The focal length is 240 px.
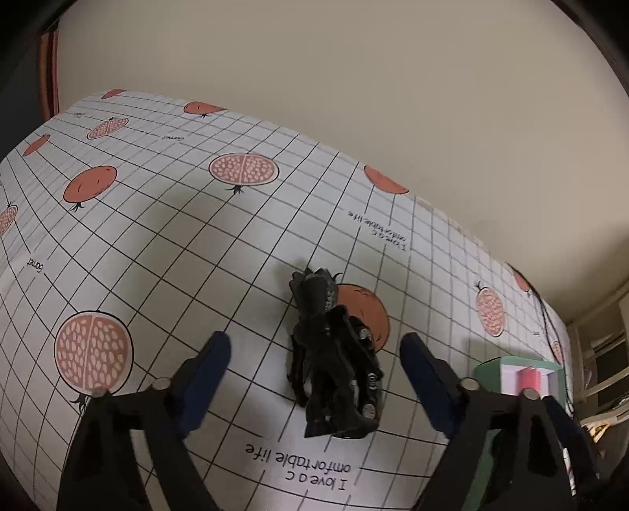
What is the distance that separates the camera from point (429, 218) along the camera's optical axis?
27.9 cm

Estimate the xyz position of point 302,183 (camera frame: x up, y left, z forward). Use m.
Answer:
(0.089, 0.011, 0.236)

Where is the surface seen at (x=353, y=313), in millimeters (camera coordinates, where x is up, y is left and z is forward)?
(-32, -29, 175)

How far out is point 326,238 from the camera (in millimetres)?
206

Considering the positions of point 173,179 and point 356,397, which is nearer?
point 356,397

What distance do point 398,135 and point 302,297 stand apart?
0.278m

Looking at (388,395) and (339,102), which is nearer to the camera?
(388,395)

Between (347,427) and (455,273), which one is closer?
(347,427)

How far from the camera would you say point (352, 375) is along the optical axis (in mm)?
112

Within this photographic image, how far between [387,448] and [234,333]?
0.424 feet

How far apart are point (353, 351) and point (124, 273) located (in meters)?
0.163

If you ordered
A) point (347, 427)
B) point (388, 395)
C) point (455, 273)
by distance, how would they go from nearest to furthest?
point (347, 427) < point (388, 395) < point (455, 273)

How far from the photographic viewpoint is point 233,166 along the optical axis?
22.3cm

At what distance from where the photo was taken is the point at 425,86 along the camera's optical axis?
0.726 feet

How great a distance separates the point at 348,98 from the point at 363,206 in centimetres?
16.9

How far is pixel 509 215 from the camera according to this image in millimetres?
293

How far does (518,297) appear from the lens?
27.0 cm

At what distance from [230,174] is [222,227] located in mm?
71

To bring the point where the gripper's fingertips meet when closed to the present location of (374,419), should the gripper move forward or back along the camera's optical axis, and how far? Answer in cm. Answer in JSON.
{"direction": "back", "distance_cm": 2.5}

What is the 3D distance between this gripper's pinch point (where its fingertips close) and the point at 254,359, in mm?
41

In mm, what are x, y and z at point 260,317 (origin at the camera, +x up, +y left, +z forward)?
(-30, 35, 153)

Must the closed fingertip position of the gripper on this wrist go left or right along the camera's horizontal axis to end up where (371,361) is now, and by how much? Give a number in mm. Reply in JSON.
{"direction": "right", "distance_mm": 32}

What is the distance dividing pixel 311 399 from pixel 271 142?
0.906ft

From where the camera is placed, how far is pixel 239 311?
15.1 centimetres

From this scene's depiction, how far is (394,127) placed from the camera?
277 mm

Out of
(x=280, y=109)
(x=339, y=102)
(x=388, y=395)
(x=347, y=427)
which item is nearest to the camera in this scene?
(x=347, y=427)

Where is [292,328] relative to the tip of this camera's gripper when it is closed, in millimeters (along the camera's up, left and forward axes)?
(-4, 14, 25)
